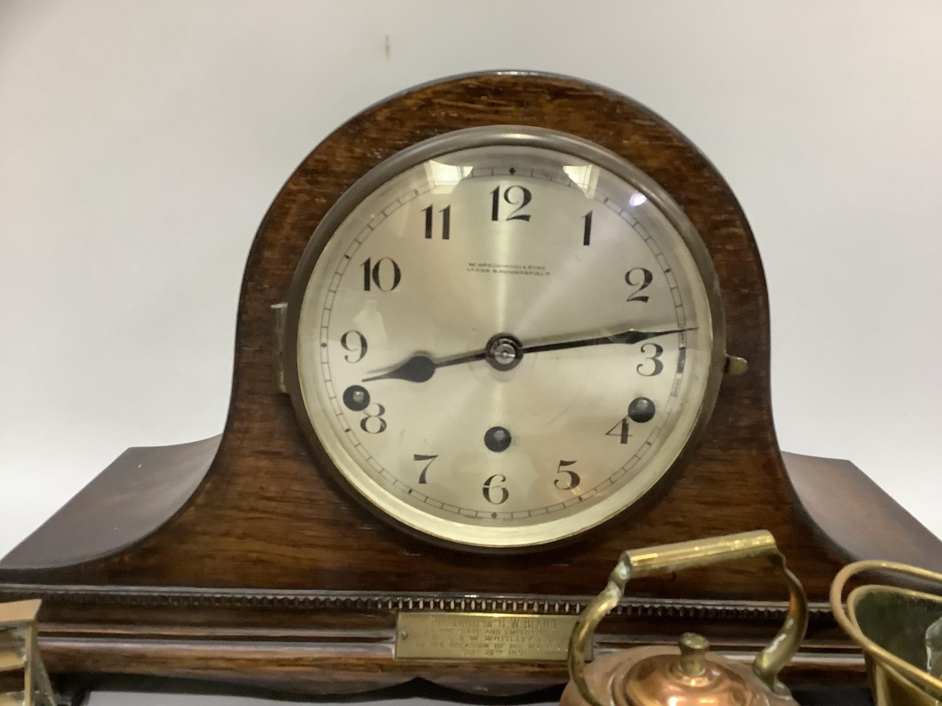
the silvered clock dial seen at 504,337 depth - 45.4 centimeters
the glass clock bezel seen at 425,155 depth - 43.6 centimeters
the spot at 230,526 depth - 46.9 centimeters
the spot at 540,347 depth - 45.6 centimeters
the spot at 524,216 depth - 44.7 centimeters
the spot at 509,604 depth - 47.1 centimeters
